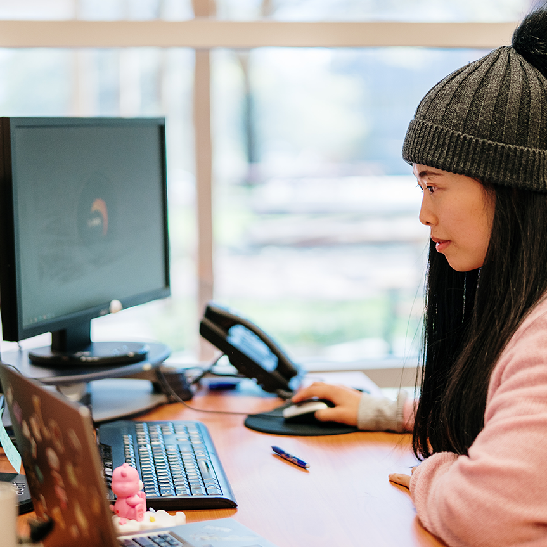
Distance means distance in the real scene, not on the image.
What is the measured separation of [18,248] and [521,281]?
2.70ft

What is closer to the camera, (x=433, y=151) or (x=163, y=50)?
(x=433, y=151)

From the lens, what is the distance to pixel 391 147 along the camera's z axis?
6.70ft

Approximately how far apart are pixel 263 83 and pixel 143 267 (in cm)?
62

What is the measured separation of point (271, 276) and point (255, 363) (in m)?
0.47

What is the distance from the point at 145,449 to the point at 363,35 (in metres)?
1.18

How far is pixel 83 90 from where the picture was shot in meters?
1.90

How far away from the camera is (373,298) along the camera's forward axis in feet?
6.97

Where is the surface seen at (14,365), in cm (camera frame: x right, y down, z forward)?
(-49, 17, 144)

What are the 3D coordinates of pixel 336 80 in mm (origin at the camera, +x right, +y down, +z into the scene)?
(167, -508, 1990)

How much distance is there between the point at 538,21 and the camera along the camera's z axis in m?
1.12

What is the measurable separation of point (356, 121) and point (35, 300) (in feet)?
3.40

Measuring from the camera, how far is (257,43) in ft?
6.06

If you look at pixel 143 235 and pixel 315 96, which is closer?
pixel 143 235

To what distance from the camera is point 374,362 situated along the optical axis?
2108mm

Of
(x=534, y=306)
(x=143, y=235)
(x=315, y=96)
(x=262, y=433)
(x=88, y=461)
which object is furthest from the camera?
(x=315, y=96)

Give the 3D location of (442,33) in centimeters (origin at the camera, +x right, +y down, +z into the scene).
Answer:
(43, -60, 190)

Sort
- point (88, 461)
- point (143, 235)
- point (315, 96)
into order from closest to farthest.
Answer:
point (88, 461) < point (143, 235) < point (315, 96)

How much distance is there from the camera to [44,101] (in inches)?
74.2

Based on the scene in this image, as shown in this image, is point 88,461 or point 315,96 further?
point 315,96

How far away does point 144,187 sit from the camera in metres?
1.67

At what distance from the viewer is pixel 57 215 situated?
1411 millimetres

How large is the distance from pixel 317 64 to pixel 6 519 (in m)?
1.55
